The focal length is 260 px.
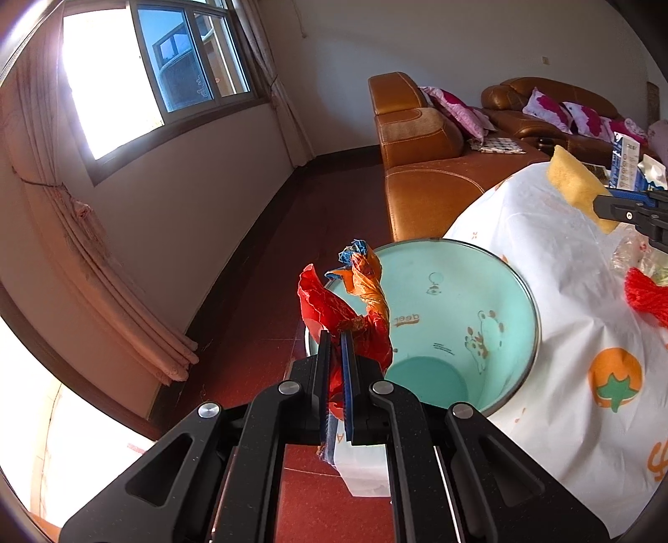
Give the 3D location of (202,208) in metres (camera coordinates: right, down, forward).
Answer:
(-0.694, -0.349, 1.197)

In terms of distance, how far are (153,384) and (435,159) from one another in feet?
5.142

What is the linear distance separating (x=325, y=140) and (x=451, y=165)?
1.838 meters

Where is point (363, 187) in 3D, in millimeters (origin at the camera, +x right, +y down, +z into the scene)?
(230, -705, 1993)

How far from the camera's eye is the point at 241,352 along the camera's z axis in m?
1.017

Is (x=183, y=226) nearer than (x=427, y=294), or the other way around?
(x=427, y=294)

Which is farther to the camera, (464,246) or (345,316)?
(464,246)

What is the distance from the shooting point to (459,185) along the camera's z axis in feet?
2.714

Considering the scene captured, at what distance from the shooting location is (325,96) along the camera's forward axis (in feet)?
6.938

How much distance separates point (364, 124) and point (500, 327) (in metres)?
2.586

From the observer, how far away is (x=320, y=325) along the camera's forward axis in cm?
12.7

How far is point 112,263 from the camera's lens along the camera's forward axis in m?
0.581

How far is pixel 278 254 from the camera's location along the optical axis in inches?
61.25

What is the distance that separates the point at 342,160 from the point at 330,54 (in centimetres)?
117.3

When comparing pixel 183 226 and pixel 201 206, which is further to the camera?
pixel 201 206

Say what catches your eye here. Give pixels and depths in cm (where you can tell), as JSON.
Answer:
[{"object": "pale green bin", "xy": [459, 309], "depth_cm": 32.1}, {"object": "sponge", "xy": [578, 187]}]

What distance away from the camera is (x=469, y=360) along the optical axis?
345 millimetres

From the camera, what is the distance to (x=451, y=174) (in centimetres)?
89.0
